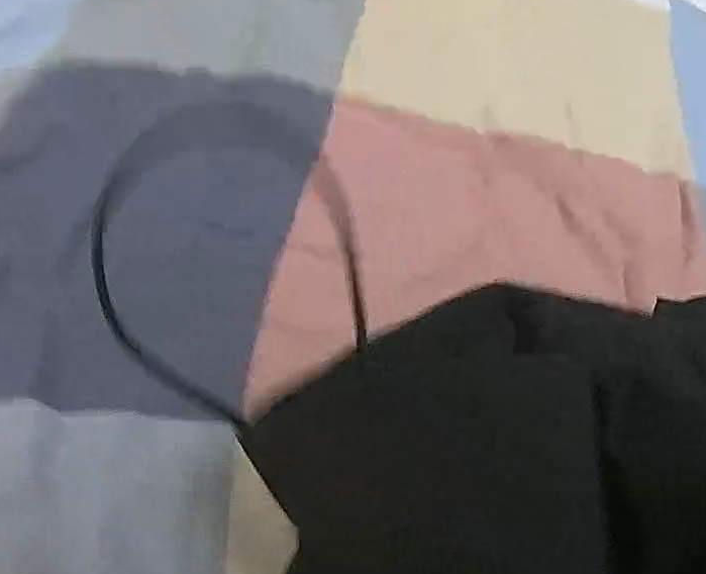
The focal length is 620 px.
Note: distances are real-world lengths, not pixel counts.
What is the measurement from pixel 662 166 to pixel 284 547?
309mm

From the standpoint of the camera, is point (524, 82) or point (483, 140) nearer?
point (483, 140)

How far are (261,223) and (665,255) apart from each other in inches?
8.22

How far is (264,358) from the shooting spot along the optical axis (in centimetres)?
23.2

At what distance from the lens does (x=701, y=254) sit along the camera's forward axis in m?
0.316

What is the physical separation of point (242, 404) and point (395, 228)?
10.4 cm

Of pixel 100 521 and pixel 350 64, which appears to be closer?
pixel 100 521

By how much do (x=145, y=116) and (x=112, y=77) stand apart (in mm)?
39

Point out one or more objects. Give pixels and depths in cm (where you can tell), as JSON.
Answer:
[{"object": "thin black cord", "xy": [102, 283]}, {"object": "patchwork bed cover", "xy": [510, 208], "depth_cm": 29.8}]

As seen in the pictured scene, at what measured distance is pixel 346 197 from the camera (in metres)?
0.280

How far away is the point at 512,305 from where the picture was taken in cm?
24.8

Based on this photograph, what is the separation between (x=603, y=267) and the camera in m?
0.292

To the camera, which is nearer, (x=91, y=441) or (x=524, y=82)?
(x=91, y=441)

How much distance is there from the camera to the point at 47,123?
10.70 inches

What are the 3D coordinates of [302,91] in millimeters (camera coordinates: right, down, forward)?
(-30, -101, 310)

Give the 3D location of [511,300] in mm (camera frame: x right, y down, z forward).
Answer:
(65, 5, 251)

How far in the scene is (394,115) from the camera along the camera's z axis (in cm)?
31.5

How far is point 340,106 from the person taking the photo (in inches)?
12.23
